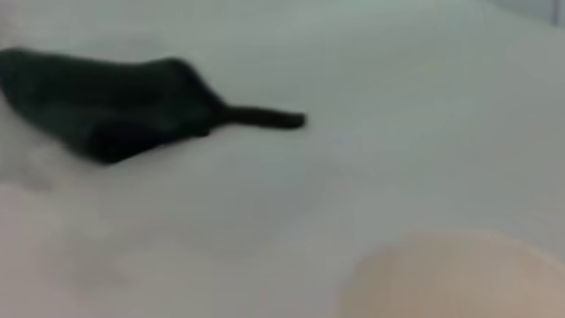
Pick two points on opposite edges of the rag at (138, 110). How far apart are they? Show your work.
Physical size ≈ 16.7 cm
Endpoints: (8, 102), (305, 122)
Apparent size = √((305 − 8)² + (122 − 102)²) = 298 px
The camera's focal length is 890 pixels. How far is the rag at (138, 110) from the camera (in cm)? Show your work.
Depth = focal length × physical size ÷ apparent size = 890 × 16.7 ÷ 298 = 49.9 cm
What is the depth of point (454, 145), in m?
0.48
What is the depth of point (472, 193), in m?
0.44
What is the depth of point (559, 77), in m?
0.56
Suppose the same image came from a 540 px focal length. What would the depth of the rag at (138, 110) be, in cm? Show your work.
Depth = focal length × physical size ÷ apparent size = 540 × 16.7 ÷ 298 = 30.3 cm
